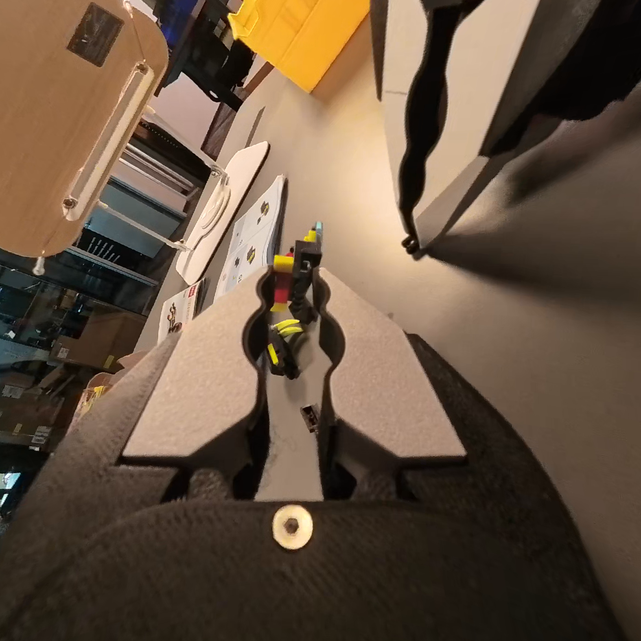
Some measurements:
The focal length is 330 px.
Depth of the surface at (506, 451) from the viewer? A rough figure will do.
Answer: Approximately 7 cm
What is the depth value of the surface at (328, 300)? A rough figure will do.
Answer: Approximately 11 cm
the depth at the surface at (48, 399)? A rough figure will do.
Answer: Approximately 222 cm
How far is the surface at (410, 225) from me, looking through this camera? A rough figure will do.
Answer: Approximately 17 cm
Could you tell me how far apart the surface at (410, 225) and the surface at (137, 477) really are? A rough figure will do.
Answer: Approximately 16 cm
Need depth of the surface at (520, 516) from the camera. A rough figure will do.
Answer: Approximately 6 cm
